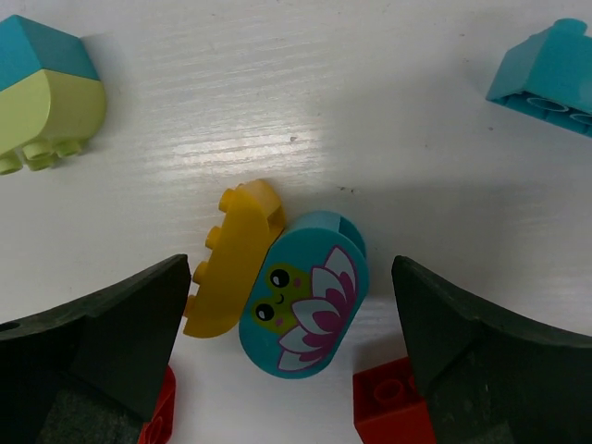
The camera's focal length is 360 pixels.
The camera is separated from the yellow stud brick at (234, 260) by 13.3 centimetres.
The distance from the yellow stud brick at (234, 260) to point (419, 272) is 6.5 centimetres.
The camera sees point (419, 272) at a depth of 12.2 centimetres.
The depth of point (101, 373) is 8.6 centimetres.
